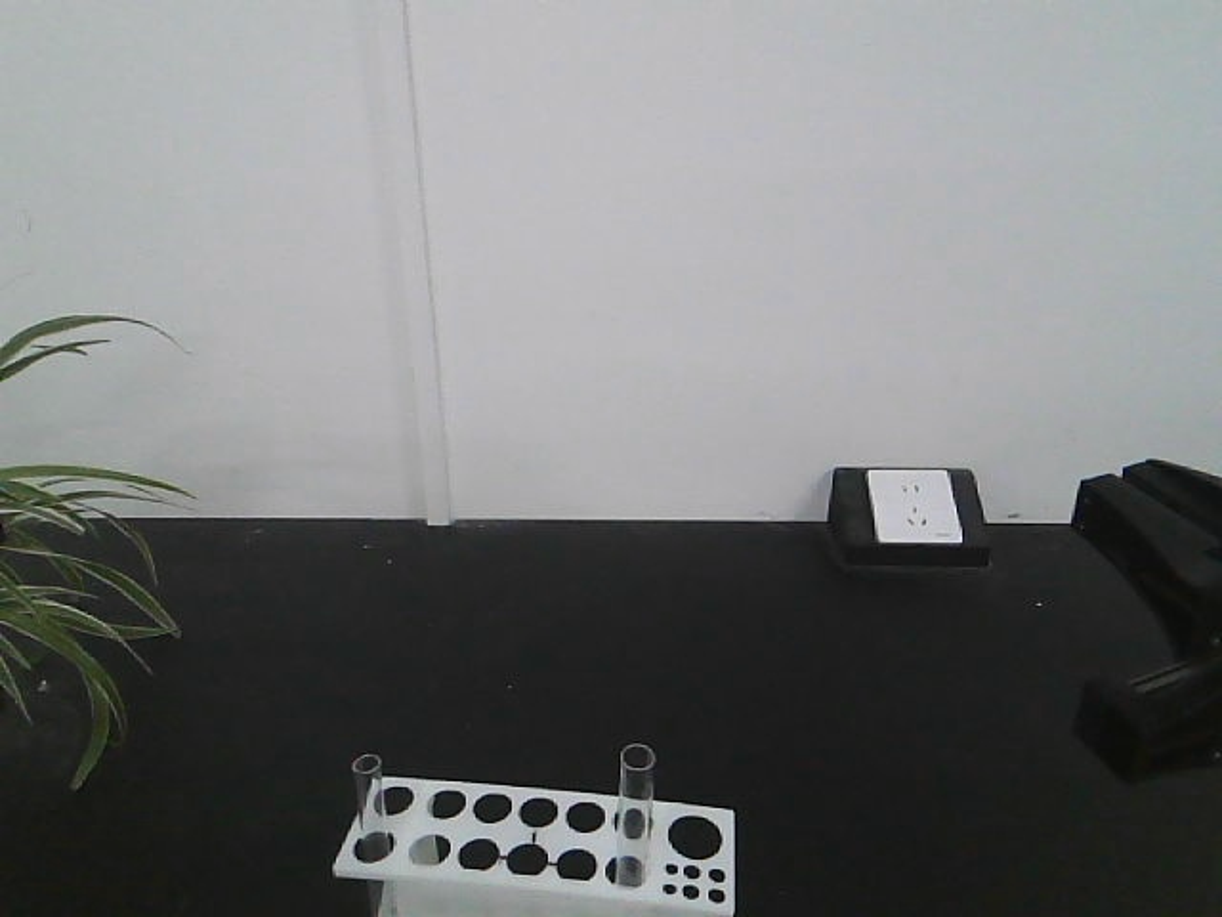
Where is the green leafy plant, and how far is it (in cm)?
(56, 585), 67.9 cm
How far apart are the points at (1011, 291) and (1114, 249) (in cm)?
10.1
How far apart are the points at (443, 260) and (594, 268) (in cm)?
15.0
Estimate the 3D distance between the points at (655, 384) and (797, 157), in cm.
26.4
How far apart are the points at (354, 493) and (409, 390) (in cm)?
14.6
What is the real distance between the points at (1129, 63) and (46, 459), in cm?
115.8
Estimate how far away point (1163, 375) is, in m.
0.97
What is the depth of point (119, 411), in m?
1.02
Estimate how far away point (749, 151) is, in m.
0.89
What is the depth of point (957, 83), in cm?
86.1
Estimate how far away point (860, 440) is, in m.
1.01
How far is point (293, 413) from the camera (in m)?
1.01
